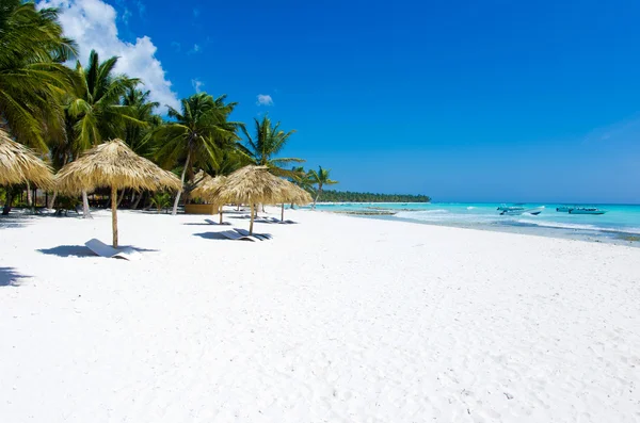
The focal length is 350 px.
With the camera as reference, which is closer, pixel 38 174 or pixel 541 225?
pixel 38 174

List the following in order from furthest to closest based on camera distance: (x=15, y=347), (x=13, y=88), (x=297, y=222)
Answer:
(x=297, y=222), (x=13, y=88), (x=15, y=347)

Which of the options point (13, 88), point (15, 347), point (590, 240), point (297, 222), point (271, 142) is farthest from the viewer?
point (271, 142)

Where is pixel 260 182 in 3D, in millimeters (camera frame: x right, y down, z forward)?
(-1770, -861, 10562)

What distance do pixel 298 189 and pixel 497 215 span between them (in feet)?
101

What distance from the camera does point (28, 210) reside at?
55.1ft

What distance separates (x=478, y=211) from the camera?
178 ft

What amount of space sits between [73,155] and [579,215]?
149 feet

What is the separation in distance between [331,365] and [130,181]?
19.8 feet

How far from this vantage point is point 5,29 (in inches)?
343

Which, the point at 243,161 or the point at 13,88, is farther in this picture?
the point at 243,161

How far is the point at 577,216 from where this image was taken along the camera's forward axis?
3584 cm

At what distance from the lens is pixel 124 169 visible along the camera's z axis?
6.93m

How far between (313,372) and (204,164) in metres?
21.0

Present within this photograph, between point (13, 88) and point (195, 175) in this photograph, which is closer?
point (13, 88)

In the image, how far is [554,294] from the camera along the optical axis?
525cm

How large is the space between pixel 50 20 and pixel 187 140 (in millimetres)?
8517

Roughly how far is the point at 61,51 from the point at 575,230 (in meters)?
24.8

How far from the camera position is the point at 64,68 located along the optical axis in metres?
11.3

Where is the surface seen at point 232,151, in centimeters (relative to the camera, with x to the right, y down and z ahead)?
(-562, -382, 2256)

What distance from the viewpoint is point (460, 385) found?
105 inches

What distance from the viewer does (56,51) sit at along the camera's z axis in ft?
45.1

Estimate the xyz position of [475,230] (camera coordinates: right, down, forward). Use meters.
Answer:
(7.18, 0.89, 16.34)
